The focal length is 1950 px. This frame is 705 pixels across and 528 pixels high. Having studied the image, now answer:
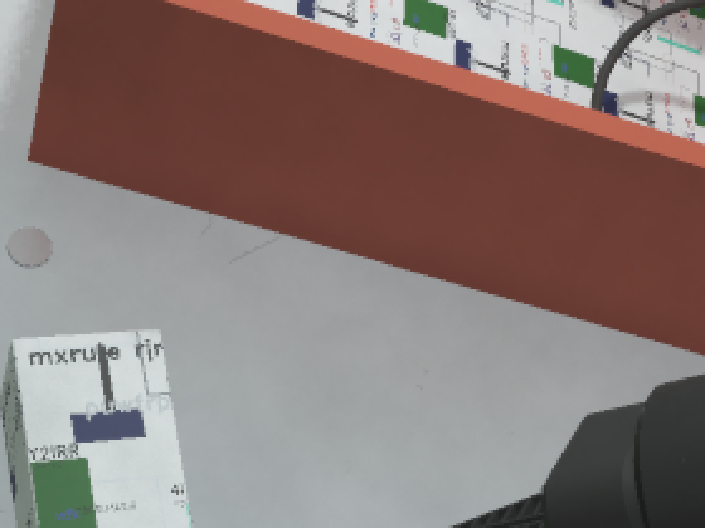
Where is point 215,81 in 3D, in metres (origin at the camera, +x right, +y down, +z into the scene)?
(-0.064, -0.086, 0.934)

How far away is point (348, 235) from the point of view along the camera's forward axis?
1.031 metres

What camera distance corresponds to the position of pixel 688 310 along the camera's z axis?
1032 millimetres

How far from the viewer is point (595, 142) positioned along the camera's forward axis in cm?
91.6

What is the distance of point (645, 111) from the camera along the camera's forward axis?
1.091 m

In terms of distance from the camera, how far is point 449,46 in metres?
1.060

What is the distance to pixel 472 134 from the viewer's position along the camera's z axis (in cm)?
93.0

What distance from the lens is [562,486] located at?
52.9 centimetres

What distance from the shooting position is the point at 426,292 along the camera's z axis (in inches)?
41.25

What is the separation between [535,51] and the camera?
1085 mm

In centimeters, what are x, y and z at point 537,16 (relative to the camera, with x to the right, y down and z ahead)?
(10.4, -14.0, 110.3)
